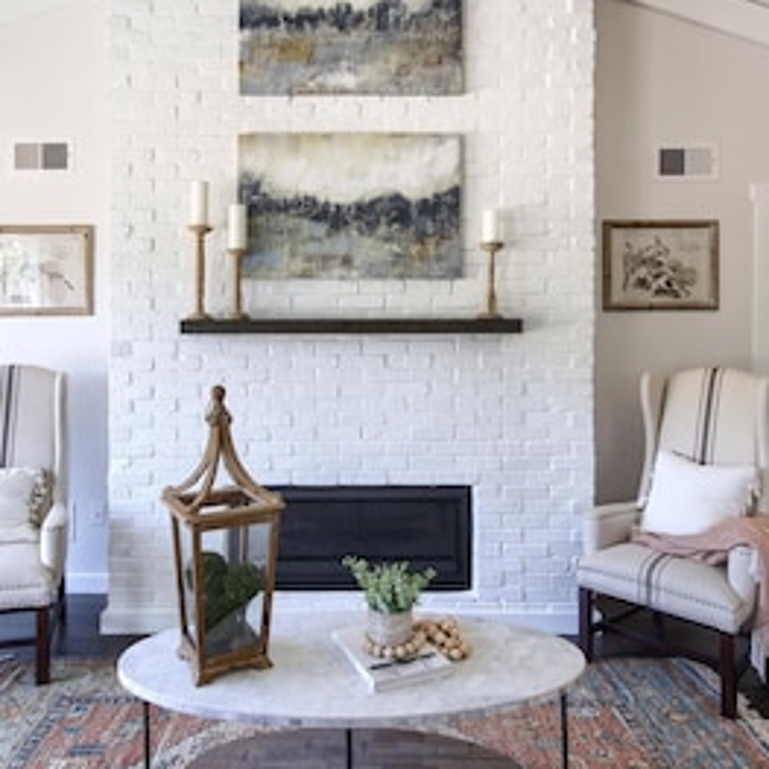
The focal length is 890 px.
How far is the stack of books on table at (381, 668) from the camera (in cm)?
218.0
